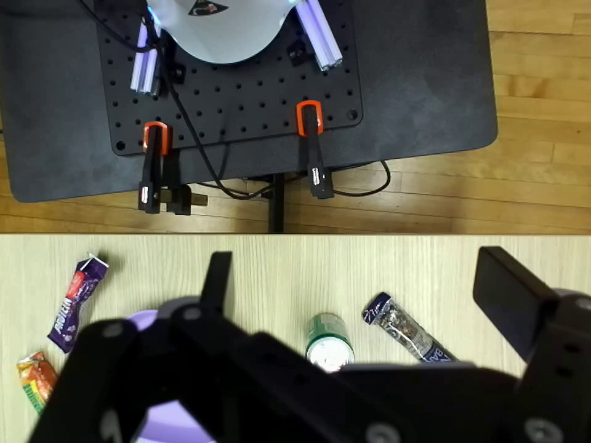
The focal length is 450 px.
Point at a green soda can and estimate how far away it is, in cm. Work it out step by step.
Location: (327, 329)
Edge pixels: (305, 349), (348, 335)
Size in the image = sqrt((348 - 305)**2 + (349 - 335)**2) = 45 px
Actual size ~ 5.3 cm
Distance from the camera = focal length * actual size / size in the image = 450 * 5.3 / 45 = 53.0 cm
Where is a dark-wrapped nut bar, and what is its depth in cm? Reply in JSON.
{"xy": [406, 329], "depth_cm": 57.8}
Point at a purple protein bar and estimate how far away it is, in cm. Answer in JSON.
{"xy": [77, 303], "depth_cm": 61.1}
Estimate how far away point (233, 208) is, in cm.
135.7
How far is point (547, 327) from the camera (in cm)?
9.6
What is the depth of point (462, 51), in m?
0.510
